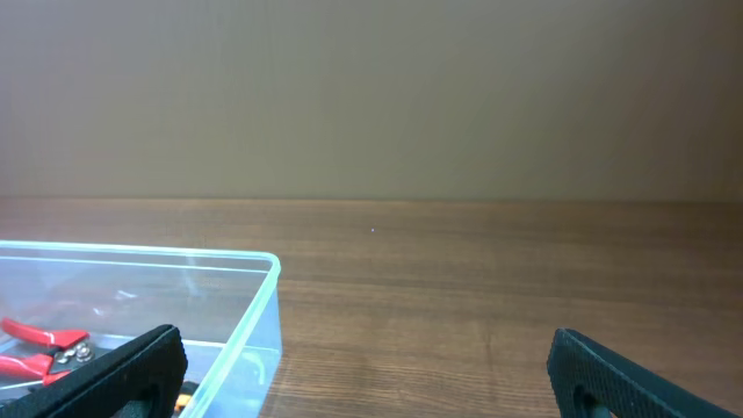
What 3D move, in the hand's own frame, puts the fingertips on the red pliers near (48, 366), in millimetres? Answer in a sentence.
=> Move 273 millimetres to the left, 183 millimetres down and 159 millimetres forward.
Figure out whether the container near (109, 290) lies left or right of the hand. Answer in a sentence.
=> To line up with the container near (109, 290), the gripper must shift left.
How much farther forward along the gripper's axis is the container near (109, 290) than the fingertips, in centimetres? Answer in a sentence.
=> Only counting the approach direction, the container near (109, 290) is forward of the fingertip plane by 21.1 centimetres.
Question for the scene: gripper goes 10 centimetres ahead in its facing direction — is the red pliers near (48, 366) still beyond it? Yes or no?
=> Yes.
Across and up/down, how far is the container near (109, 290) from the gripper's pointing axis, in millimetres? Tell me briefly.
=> Move 242 millimetres to the left and 144 millimetres down.
